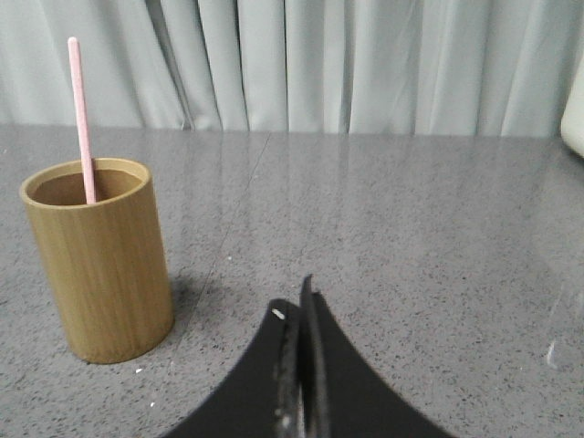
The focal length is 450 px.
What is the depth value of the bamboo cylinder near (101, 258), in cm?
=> approx. 28.8 cm
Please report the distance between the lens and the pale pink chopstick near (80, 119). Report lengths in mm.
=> approx. 330 mm
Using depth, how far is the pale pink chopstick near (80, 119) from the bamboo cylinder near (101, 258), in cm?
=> approx. 11.0 cm
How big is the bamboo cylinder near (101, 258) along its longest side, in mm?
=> approx. 149 mm
